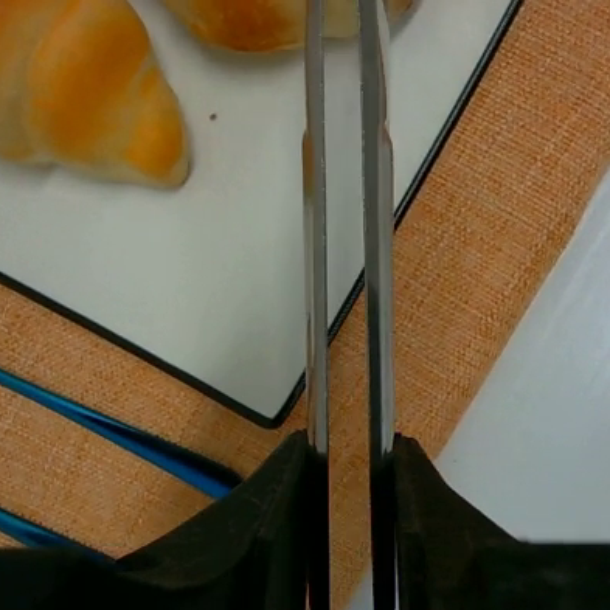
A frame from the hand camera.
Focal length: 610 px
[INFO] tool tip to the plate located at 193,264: 7.7cm
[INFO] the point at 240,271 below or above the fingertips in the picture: above
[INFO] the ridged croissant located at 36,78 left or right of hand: left
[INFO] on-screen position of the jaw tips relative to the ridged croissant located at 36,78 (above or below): below
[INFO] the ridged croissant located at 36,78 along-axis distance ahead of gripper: 6.7cm
